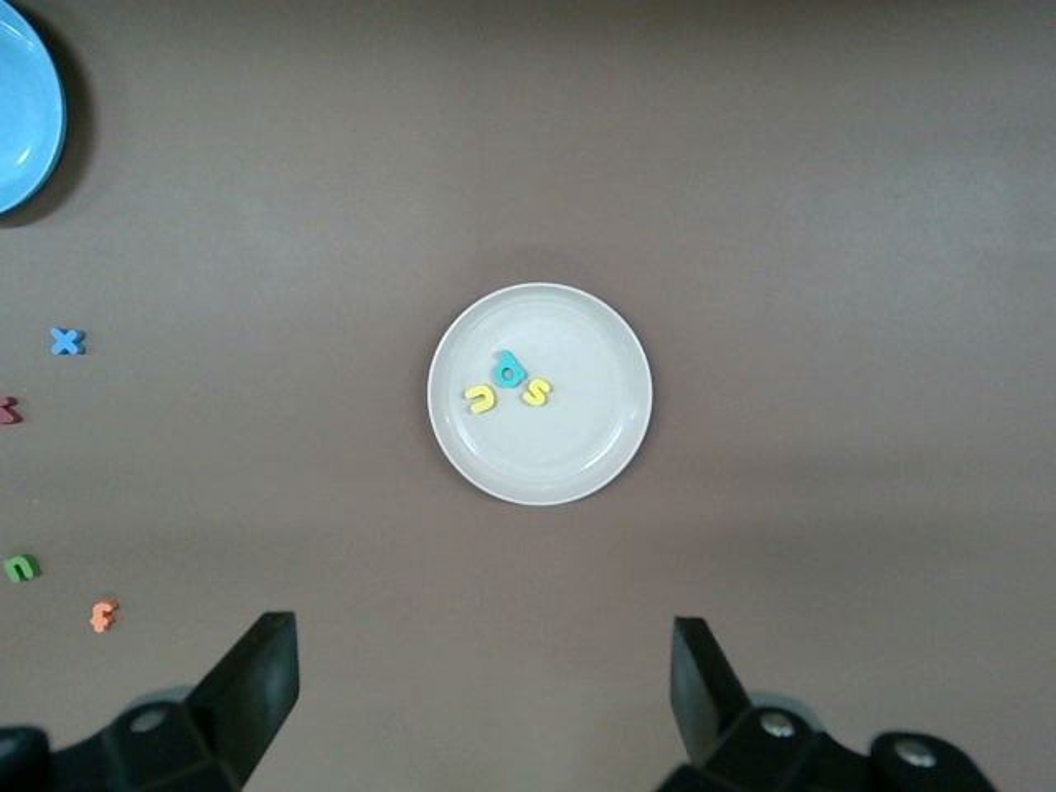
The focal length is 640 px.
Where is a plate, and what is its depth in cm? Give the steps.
Location: (548, 452)
Opposite edges: (428, 394), (650, 394)
Size in pixels = 650 − 428 = 222 px
Real size ≈ 19.8 cm
Distance = focal length × real size ÷ size in pixels = 640 × 19.8 ÷ 222 = 57.1 cm
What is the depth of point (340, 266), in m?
0.58
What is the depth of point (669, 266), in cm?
57.4
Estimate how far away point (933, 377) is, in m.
0.58
